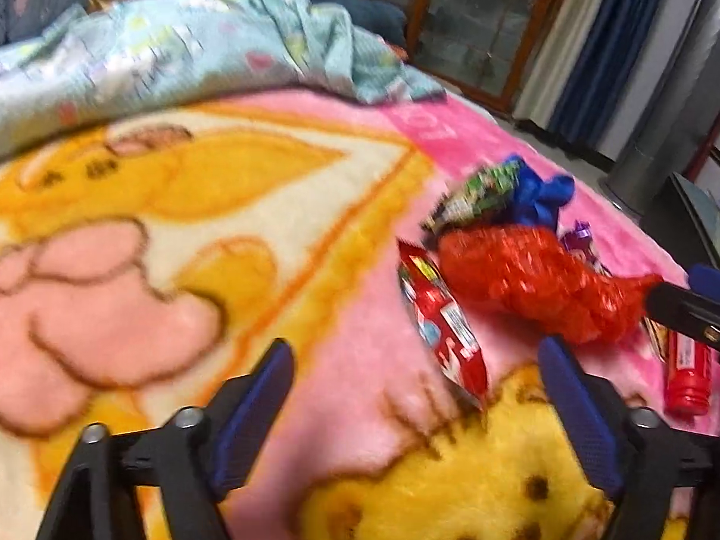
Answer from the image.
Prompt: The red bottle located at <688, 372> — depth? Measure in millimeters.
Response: 175 mm

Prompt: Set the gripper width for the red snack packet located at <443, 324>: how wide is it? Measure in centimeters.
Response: 2.4 cm

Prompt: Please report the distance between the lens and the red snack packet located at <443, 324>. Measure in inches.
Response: 6.8 in

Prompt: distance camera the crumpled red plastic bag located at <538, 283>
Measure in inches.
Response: 6.4 in

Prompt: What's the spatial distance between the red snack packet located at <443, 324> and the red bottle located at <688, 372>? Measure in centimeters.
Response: 16.5 cm

